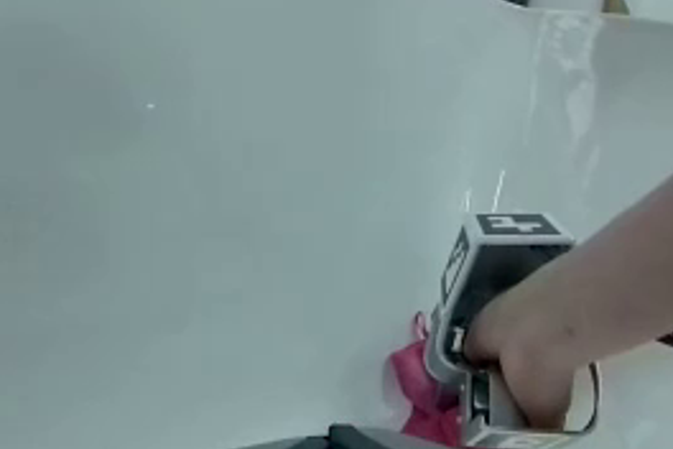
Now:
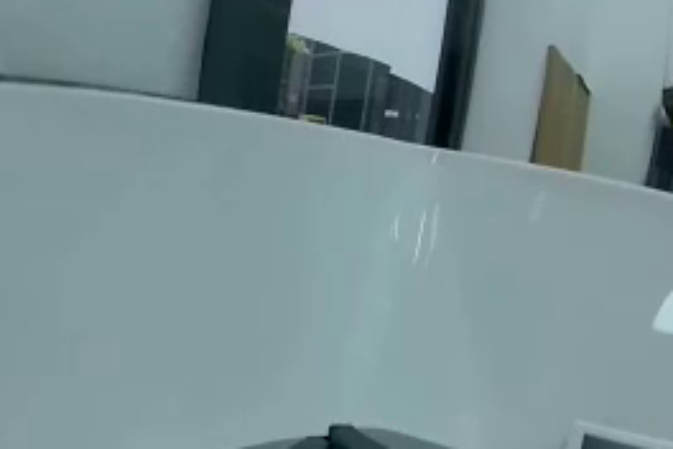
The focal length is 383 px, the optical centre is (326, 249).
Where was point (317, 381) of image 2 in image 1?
[412, 245]
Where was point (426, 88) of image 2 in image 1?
hidden
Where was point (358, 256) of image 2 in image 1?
[459, 105]
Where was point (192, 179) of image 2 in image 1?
out of view
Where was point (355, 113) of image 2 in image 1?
hidden
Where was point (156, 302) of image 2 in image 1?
[247, 86]
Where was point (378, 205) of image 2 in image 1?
[479, 55]
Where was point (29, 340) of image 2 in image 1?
[77, 96]
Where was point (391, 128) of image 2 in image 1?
hidden
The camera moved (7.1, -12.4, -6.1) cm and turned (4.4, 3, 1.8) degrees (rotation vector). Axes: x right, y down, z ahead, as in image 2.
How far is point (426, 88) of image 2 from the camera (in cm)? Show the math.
Same point in image 1: hidden, so can't triangulate
Depth ≈ 115.8 cm
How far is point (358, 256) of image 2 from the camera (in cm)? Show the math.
Same point in image 1: (459, 105)
Lens distortion: too large to triangulate
Depth ≈ 42.8 cm
